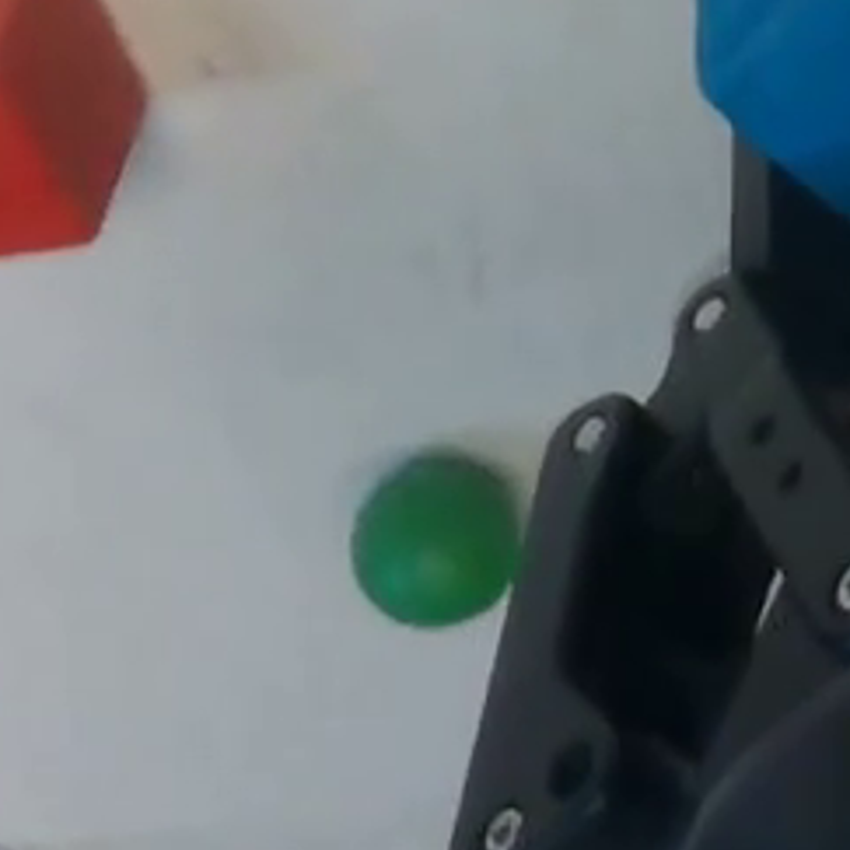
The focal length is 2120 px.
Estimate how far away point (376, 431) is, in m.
0.554
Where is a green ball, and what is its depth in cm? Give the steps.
Pixel: (438, 522)
Edge pixels: (435, 452), (435, 627)
Apparent size = 627 - 452 = 175 px
True size: about 4.5 cm
Depth = focal length * true size / apparent size = 2120 * 4.5 / 175 = 54.5 cm
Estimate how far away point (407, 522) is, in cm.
53.6
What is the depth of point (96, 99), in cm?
44.6
